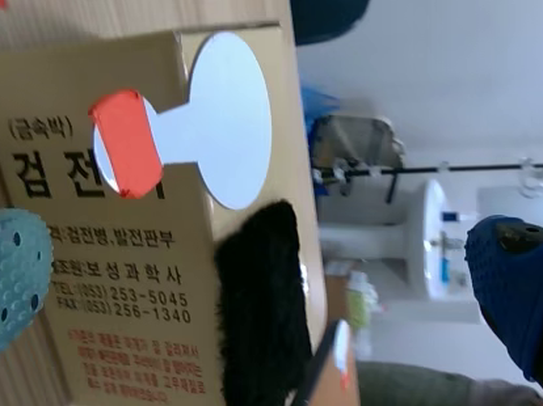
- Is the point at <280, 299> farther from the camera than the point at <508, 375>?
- No.
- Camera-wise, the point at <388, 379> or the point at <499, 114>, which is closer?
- The point at <388, 379>.
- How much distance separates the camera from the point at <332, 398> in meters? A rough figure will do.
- 0.69 m.
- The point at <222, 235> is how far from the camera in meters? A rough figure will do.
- 0.20 m.
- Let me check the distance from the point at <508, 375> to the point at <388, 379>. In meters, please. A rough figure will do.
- 1.23 m.
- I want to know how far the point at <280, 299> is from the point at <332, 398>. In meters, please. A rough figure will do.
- 0.52 m.
